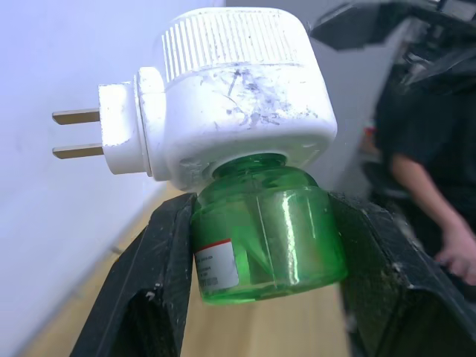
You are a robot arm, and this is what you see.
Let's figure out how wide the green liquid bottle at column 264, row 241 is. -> Roughly 40 mm.
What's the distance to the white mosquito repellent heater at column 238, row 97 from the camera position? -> Maybe 78 mm.
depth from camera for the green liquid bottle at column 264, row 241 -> Its depth is about 74 mm.
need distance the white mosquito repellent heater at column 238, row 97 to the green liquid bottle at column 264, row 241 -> 39 mm or so.
